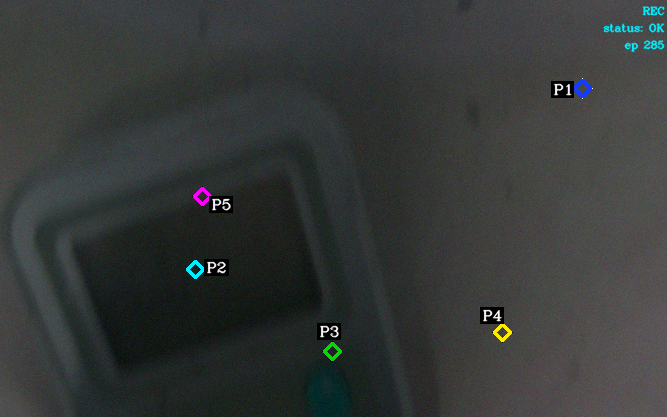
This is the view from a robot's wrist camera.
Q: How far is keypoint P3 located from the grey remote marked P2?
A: about 26 mm
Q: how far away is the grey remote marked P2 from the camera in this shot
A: about 73 mm
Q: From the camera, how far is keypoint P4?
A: about 103 mm
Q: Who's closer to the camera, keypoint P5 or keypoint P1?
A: keypoint P5
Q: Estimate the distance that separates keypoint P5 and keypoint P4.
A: about 68 mm
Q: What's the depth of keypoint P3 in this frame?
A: about 79 mm
